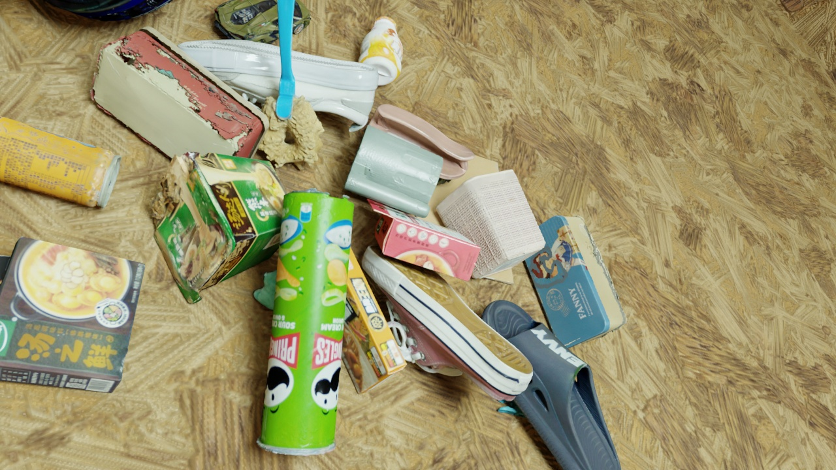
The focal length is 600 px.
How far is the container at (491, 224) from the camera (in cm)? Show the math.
Edges: (466, 180), (511, 269)
Physical size across the line of sight ≈ 12.9 cm
Apparent size = √((511 - 466)² + (269 - 180)²) = 100 px
Depth = focal length · physical size / apparent size = 600 · 12.9 / 100 = 77.4 cm
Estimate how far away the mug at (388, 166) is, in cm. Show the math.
Edges: (355, 156), (435, 187)
Physical size across the line of sight ≈ 10.5 cm
Apparent size = √((435 - 355)² + (187 - 156)²) = 86 px
Depth = focal length · physical size / apparent size = 600 · 10.5 / 86 = 73.3 cm
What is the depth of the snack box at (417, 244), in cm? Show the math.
Edges: (375, 226), (475, 264)
Physical size across the line of sight ≈ 12.4 cm
Apparent size = √((475 - 375)² + (264 - 226)²) = 107 px
Depth = focal length · physical size / apparent size = 600 · 12.4 / 107 = 69.5 cm
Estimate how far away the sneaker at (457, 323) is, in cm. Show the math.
Edges: (364, 251), (518, 395)
Physical size across the line of sight ≈ 23.2 cm
Apparent size = √((518 - 364)² + (395 - 251)²) = 211 px
Depth = focal length · physical size / apparent size = 600 · 23.2 / 211 = 66.0 cm
